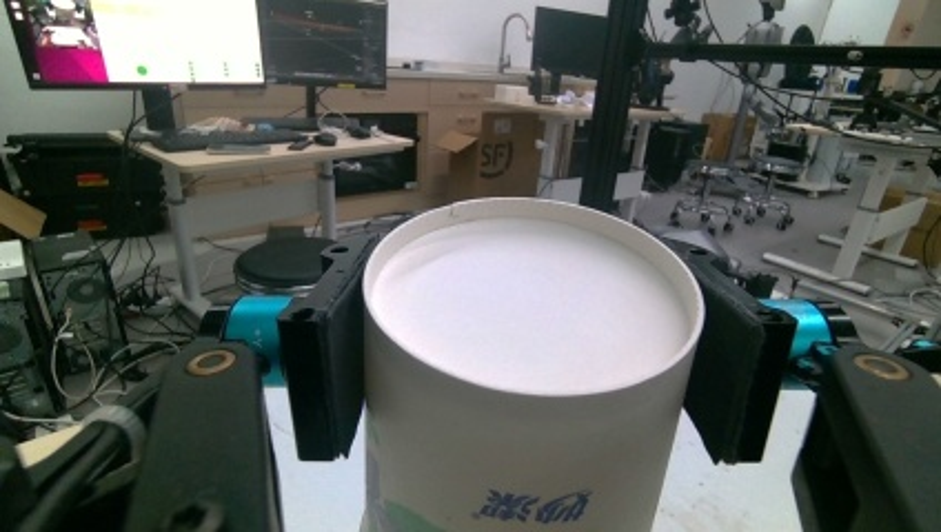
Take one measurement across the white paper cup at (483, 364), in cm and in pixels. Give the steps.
Actual size ≈ 5.1 cm
Endpoints: (364, 363), (690, 366)
Apparent size = sqrt((690 - 364)^2 + (366 - 363)^2) = 326 px
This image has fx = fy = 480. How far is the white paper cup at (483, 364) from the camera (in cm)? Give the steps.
Depth = focal length * actual size / apparent size = 480 * 5.1 / 326 = 7.5 cm
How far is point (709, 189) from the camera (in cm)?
366.4
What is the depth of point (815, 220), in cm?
342.0
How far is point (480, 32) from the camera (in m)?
3.271
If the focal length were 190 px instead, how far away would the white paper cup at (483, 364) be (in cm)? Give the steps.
Depth = focal length * actual size / apparent size = 190 * 5.1 / 326 = 3.0 cm
